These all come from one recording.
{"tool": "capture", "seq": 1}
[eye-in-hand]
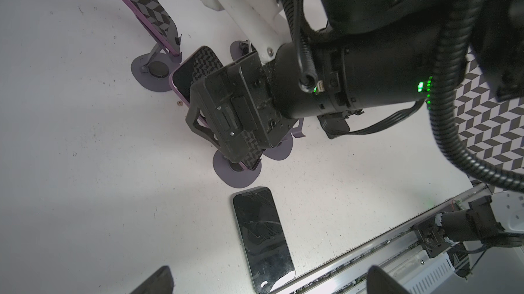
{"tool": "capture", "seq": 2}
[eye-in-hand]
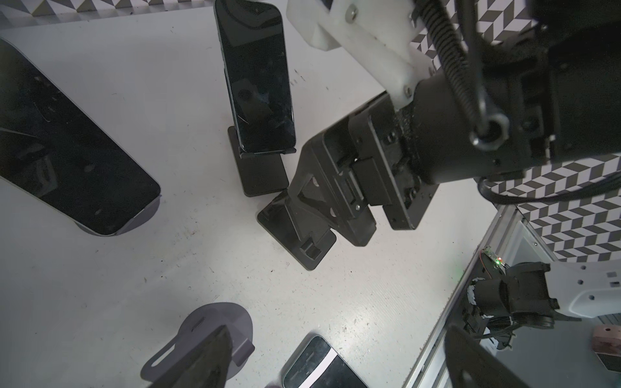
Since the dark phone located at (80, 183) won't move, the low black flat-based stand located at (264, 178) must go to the left in the image to meet it.
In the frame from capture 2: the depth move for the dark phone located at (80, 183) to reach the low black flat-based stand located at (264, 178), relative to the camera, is farther
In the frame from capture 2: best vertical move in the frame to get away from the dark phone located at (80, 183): down
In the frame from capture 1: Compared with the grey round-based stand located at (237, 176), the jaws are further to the right in the image.
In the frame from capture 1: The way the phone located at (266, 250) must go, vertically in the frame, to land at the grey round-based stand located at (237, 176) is up.
